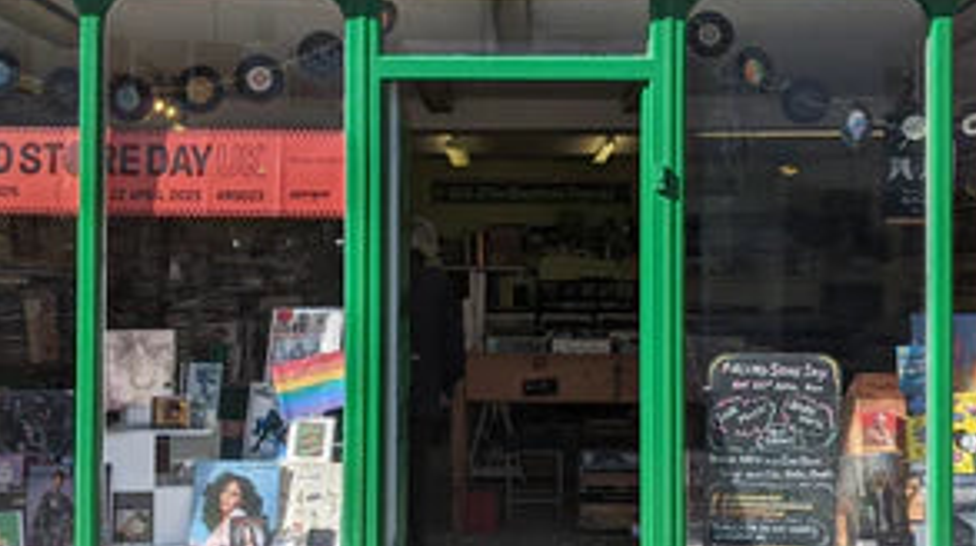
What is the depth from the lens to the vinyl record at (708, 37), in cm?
475.8
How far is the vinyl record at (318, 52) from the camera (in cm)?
476.2
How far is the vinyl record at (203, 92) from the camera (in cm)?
480.5
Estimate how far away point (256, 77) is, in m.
4.801
